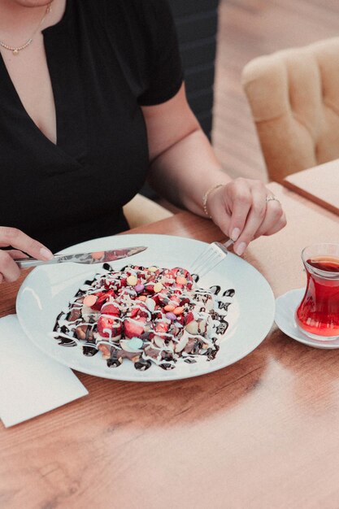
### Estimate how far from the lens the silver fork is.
About 1.27 m

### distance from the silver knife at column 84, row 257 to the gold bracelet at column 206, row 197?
About 0.22 m

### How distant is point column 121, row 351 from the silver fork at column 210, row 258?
About 0.22 m

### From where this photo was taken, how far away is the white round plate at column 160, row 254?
About 1.28 m

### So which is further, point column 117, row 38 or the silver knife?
Point column 117, row 38

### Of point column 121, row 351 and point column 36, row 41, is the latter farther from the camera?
Yes

